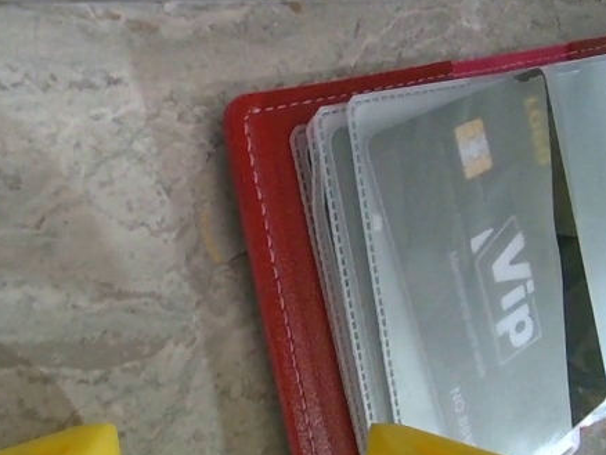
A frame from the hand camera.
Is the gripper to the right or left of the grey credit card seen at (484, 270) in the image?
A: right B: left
B

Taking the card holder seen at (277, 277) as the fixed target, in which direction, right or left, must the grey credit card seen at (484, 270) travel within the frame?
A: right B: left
B

